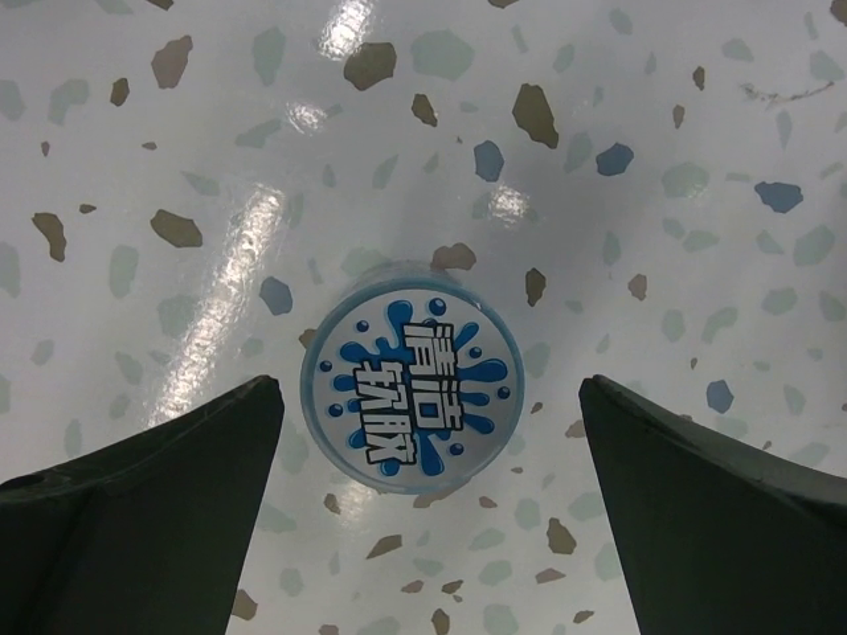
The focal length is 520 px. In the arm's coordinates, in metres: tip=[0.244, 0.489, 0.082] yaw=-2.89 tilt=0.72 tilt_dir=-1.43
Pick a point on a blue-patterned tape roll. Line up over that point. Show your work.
Blue-patterned tape roll: pixel (413, 394)
Going straight down, the gripper lands at: (429, 388)
Offset right in the picture ≈ -0.005 m
Offset up in the picture ≈ -0.002 m
Picture right, in the arm's axes = (cos(yaw), sin(yaw)) = (cos(-2.89), sin(-2.89)) = (-0.969, -0.249)
Picture up, in the arm's axes = (-sin(yaw), cos(yaw)) = (0.249, -0.969)
Move = offset right · picture right + offset up · picture up = -0.005 · (-0.969, -0.249) + (-0.002) · (0.249, -0.969) = (0.004, 0.003) m
Goal = tip + move = (0.244, 0.489) + (0.004, 0.003) = (0.248, 0.492) m
Distance to move = √(0.004² + 0.003²) = 0.005 m
Lined up to begin with (within 0.02 m)? 0.005 < 0.02, so yes
